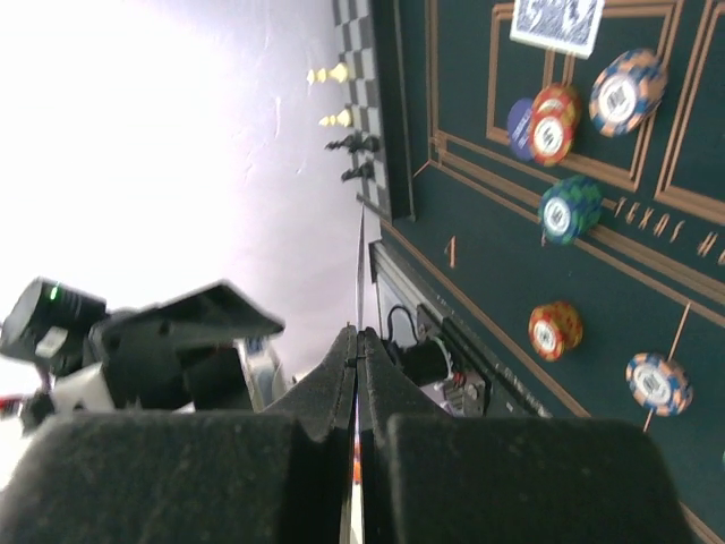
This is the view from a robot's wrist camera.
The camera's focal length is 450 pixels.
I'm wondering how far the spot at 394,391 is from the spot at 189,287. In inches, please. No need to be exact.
Approx. 30 in.
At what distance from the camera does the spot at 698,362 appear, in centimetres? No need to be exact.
Approx. 27 cm.
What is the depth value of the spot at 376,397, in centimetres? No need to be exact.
Approx. 9 cm.
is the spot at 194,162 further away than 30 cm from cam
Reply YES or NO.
YES.
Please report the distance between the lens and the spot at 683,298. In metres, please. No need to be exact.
Approx. 0.27 m.
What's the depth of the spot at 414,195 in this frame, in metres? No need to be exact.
Approx. 0.62 m.
